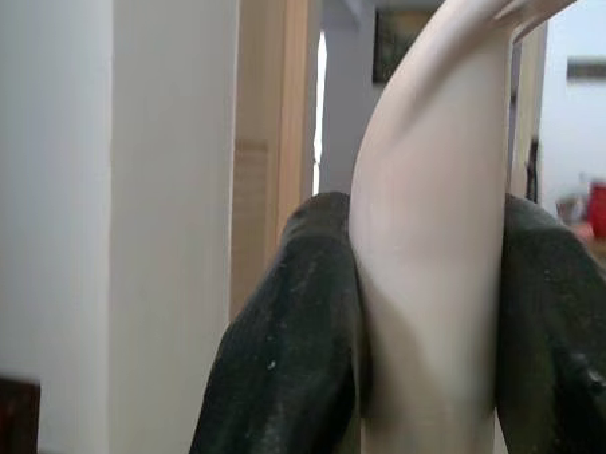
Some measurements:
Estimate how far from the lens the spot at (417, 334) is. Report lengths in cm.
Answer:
7.0 cm.
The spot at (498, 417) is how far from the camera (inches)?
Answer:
2.9 in.
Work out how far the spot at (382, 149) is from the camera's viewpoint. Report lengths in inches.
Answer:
2.6 in.
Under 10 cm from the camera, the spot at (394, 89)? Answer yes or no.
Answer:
Yes.
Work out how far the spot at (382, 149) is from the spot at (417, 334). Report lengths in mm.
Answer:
24 mm.
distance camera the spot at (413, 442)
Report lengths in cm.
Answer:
7.7 cm.
